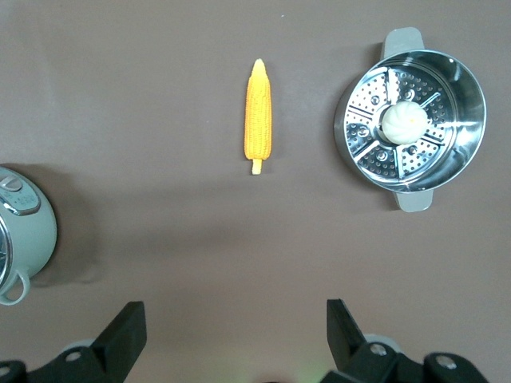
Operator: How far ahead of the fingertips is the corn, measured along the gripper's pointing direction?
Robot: Approx. 41 cm.
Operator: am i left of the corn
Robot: yes
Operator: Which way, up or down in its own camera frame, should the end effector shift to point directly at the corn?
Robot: I'd say up.
